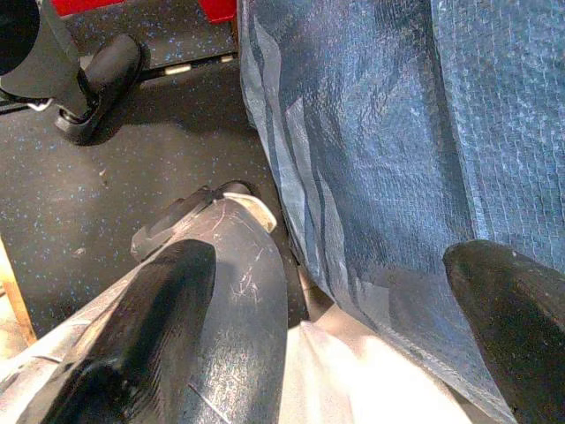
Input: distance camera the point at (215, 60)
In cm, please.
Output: 59.5 cm.
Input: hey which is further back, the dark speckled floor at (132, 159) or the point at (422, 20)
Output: The dark speckled floor at (132, 159).
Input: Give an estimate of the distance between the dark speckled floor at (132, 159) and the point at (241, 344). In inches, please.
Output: 22.1 in.
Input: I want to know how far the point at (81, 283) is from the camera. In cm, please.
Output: 64.2 cm.
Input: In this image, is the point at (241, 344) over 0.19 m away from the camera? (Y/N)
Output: N.
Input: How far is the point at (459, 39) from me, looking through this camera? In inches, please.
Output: 4.4 in.
